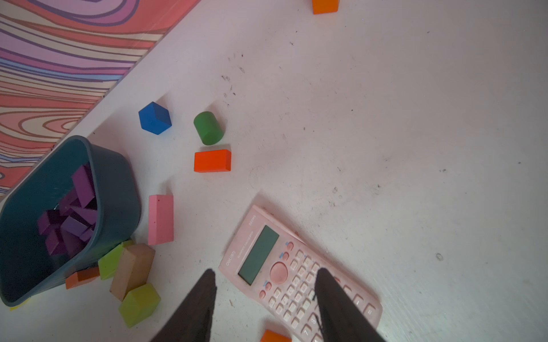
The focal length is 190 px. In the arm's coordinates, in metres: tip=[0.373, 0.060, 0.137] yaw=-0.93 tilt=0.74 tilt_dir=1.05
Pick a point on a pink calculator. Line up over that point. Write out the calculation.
Pink calculator: at (298, 267)
Spot straight below the gripper: (303, 245)
Offset right in the image ≈ -0.006 m
Offset up in the image ≈ -0.020 m
Image right, in the arm's axes = (cos(yaw), sin(yaw)) = (cos(-0.93), sin(-0.93)) = (0.598, -0.802)
Image up, in the arm's axes = (-sin(yaw), cos(yaw)) = (0.802, 0.598)
Move = offset right × image right + offset up × image up = -0.006 × (0.598, -0.802) + (-0.020) × (0.802, 0.598) = (-0.020, -0.007) m
Target = tip + move = (0.373, 0.060) + (-0.020, -0.007) = (0.353, 0.053) m
Distance to move = √((-0.020)² + (-0.007)²) = 0.021 m
Lined up before the move (within 0.02 m)? 0.021 ≥ 0.02, so no
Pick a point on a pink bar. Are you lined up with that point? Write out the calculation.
Pink bar: at (160, 218)
Spot straight below the gripper: (303, 245)
Offset right in the image ≈ -0.188 m
Offset up in the image ≈ 0.023 m
Image right, in the arm's axes = (cos(yaw), sin(yaw)) = (cos(-0.93), sin(-0.93)) = (0.598, -0.802)
Image up, in the arm's axes = (-sin(yaw), cos(yaw)) = (0.802, 0.598)
Move = offset right × image right + offset up × image up = -0.188 × (0.598, -0.802) + 0.023 × (0.802, 0.598) = (-0.094, 0.165) m
Target = tip + move = (0.373, 0.060) + (-0.094, 0.165) = (0.279, 0.225) m
Distance to move = √((-0.094)² + 0.165²) = 0.190 m
Lined up (within 0.02 m)? 0.190 ≥ 0.02, so no
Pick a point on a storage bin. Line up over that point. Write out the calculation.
Storage bin: at (116, 193)
Spot straight below the gripper: (303, 245)
Offset right in the image ≈ -0.256 m
Offset up in the image ≈ 0.055 m
Image right, in the arm's axes = (cos(yaw), sin(yaw)) = (cos(-0.93), sin(-0.93)) = (0.598, -0.802)
Image up, in the arm's axes = (-sin(yaw), cos(yaw)) = (0.802, 0.598)
Move = offset right × image right + offset up × image up = -0.256 × (0.598, -0.802) + 0.055 × (0.802, 0.598) = (-0.109, 0.238) m
Target = tip + move = (0.373, 0.060) + (-0.109, 0.238) = (0.264, 0.298) m
Distance to move = √((-0.109)² + 0.238²) = 0.262 m
Lined up before the move (within 0.02 m)? 0.262 ≥ 0.02, so no
